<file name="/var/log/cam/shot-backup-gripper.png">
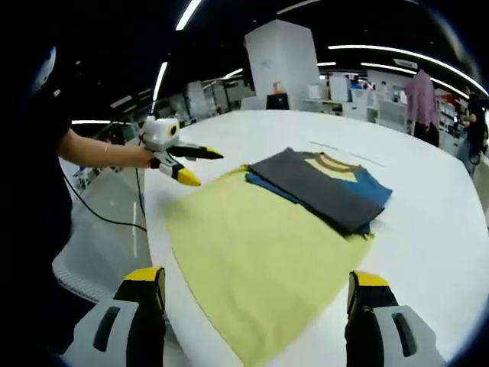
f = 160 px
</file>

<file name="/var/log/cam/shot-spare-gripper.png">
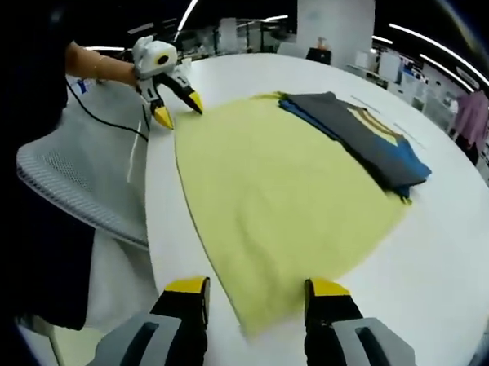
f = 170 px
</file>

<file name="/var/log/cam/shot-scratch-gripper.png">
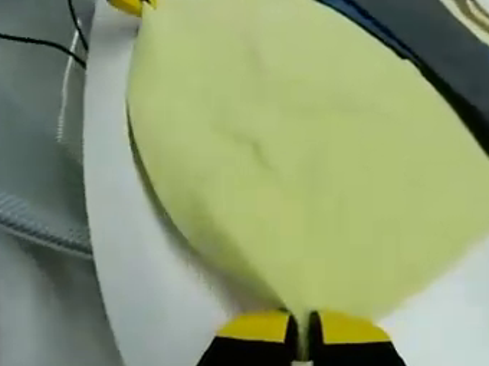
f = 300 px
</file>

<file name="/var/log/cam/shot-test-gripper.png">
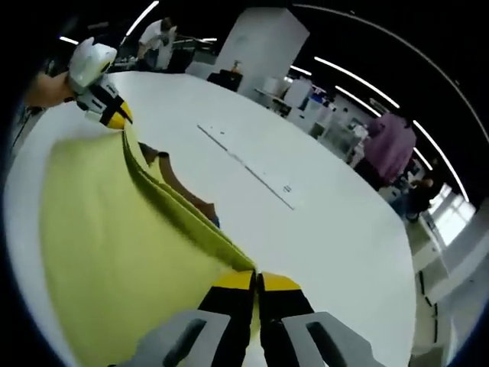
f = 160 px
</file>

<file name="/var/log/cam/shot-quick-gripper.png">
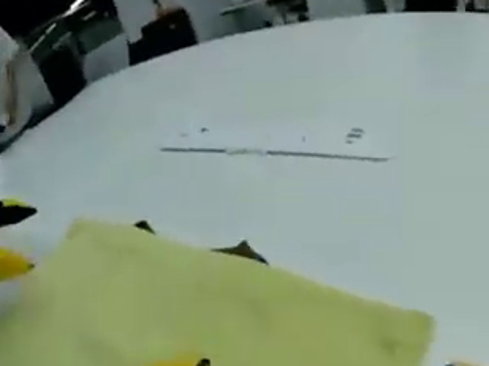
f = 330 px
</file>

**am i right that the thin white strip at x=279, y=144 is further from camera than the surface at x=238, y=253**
Yes.

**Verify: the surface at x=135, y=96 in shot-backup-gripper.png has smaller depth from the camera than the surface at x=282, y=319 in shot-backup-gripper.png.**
No.

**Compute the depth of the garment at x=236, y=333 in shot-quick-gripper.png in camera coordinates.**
From where the picture was taken, the garment at x=236, y=333 in shot-quick-gripper.png is about 17.4 centimetres away.

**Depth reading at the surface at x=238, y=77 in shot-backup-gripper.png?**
The surface at x=238, y=77 in shot-backup-gripper.png lies at roughly 407.2 centimetres from the camera.

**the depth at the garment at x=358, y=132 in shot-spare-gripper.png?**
Looking through the camera, the garment at x=358, y=132 in shot-spare-gripper.png is about 24.8 centimetres away.

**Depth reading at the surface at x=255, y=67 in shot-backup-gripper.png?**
The distance from the camera to the surface at x=255, y=67 in shot-backup-gripper.png is 256.2 centimetres.

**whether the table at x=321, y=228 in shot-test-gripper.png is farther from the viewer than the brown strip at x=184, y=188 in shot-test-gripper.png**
Yes.

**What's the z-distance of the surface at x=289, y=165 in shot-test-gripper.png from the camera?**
The distance between the lens and the surface at x=289, y=165 in shot-test-gripper.png is 36.9 centimetres.

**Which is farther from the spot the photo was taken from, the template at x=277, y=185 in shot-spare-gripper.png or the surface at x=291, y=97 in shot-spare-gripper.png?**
Between the template at x=277, y=185 in shot-spare-gripper.png and the surface at x=291, y=97 in shot-spare-gripper.png, the more distant from the lens is the surface at x=291, y=97 in shot-spare-gripper.png.

